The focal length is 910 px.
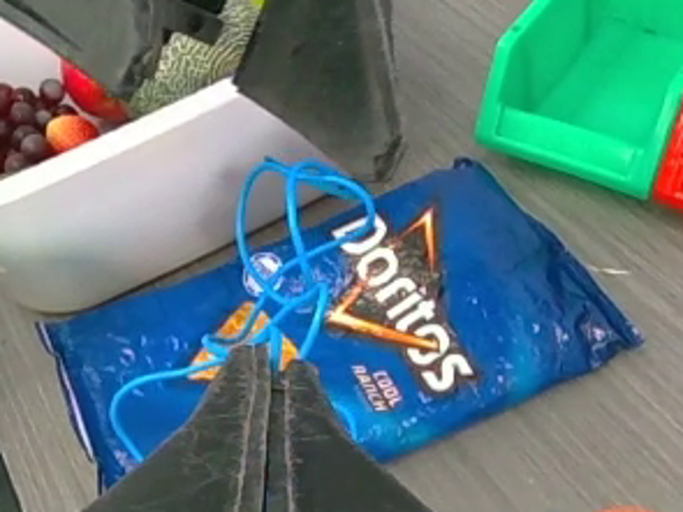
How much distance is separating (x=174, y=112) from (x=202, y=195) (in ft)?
0.246

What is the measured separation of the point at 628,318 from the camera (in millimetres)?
533

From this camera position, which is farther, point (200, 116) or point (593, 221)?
point (593, 221)

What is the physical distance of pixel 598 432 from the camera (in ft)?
1.610

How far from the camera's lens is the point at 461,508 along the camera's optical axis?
47.8 centimetres

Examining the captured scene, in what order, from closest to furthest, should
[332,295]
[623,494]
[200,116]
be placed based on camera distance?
1. [623,494]
2. [200,116]
3. [332,295]

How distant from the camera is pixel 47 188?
484mm

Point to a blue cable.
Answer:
(288, 249)

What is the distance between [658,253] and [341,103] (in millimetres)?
378

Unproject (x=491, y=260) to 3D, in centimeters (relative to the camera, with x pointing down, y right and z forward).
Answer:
(0.3, 8.7, 53.7)

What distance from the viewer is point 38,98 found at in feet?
2.244

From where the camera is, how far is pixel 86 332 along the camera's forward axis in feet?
1.786

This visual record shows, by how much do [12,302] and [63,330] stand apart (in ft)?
0.332

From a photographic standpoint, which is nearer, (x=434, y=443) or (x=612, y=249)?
(x=434, y=443)

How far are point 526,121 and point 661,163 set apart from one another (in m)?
0.088

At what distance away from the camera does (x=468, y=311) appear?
51.7 cm

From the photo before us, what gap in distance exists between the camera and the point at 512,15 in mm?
728

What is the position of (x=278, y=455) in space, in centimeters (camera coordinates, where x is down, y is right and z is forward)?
(2.2, -0.7, 9.8)
